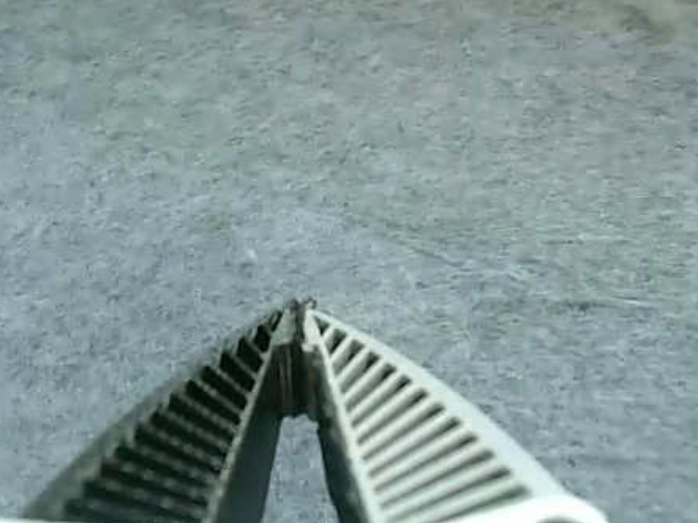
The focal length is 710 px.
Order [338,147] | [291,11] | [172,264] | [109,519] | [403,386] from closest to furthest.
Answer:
1. [109,519]
2. [403,386]
3. [172,264]
4. [338,147]
5. [291,11]

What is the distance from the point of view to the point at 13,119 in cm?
32.6

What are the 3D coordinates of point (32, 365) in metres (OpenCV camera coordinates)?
(-0.106, 0.035, 0.239)

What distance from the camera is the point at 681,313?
0.717 feet

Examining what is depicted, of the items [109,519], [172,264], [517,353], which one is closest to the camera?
[109,519]

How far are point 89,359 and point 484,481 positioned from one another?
181mm

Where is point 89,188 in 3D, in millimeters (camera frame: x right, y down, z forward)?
(-107, -30, 290)

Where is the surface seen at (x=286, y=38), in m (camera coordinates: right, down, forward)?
(-0.030, -0.106, 0.334)

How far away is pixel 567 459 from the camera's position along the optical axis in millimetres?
198

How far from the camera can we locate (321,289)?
24.3 centimetres

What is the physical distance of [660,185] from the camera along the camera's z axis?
249mm

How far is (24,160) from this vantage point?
1.006ft

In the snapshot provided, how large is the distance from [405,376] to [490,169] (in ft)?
0.56

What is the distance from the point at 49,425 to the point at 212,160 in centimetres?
11.9

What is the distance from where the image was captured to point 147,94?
32.4 centimetres

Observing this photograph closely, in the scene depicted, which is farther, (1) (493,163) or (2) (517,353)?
(1) (493,163)

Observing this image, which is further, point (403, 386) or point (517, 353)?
point (517, 353)

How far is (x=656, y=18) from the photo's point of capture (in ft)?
0.99

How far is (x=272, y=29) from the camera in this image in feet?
1.12

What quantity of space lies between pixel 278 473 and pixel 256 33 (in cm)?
21.9

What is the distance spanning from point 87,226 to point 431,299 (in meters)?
0.14

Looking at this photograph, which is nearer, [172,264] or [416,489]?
[416,489]

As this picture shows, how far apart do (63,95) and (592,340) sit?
259 mm
